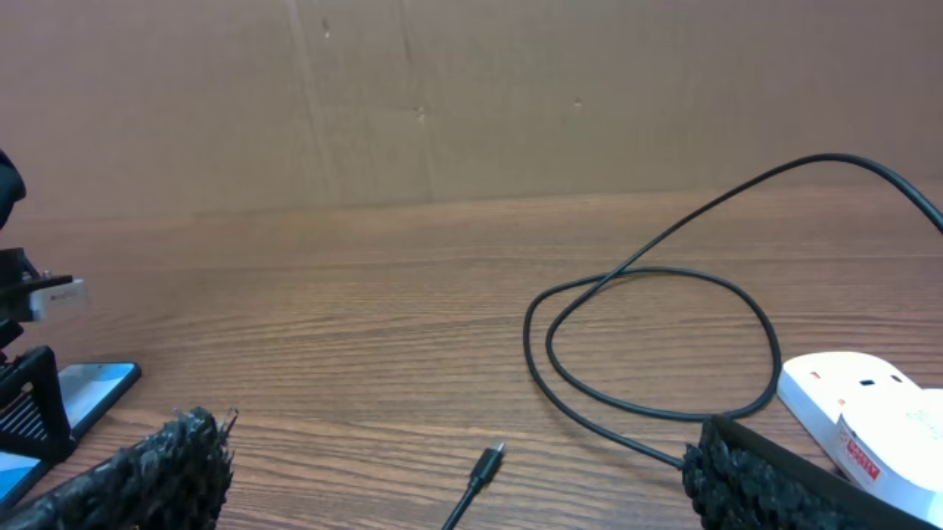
How far is the white adapter located at (870, 414) displaced sideways from the gripper fingers?
(A) right by 20.6 cm (B) left by 20.6 cm
Answer: (A) right by 20.6 cm
The white adapter located at (870, 414) — how far ahead of the fingertips along the approach axis?
(A) 11.8 cm (B) 18.3 cm
Answer: (A) 11.8 cm
